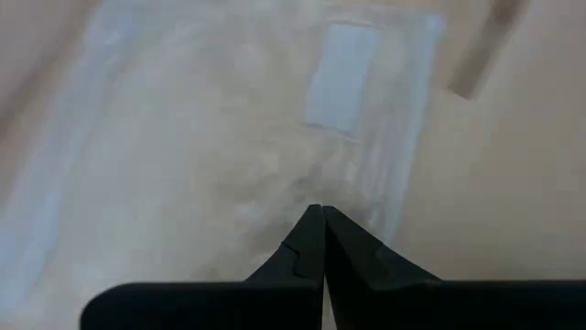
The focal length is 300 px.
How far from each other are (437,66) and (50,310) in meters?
0.184

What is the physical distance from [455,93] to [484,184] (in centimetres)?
3.8

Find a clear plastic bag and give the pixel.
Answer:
(237, 157)

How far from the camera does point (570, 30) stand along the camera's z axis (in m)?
0.118

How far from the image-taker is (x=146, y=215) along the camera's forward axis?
0.120 meters

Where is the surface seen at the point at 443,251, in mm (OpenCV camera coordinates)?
(54, 30, 108)

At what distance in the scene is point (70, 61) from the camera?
0.137m

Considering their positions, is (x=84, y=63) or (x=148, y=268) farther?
(x=84, y=63)

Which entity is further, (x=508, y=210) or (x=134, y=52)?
(x=134, y=52)

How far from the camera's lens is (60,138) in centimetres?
13.0

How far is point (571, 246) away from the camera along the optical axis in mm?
104

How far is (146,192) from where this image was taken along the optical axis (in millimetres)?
122

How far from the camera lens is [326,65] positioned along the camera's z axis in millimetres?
125

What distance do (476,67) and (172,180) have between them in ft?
0.434

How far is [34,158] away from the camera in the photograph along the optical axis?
0.130 m

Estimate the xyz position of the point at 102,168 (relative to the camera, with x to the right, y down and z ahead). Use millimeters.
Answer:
(-83, 0, 126)

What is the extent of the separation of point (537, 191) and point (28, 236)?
20.3 centimetres
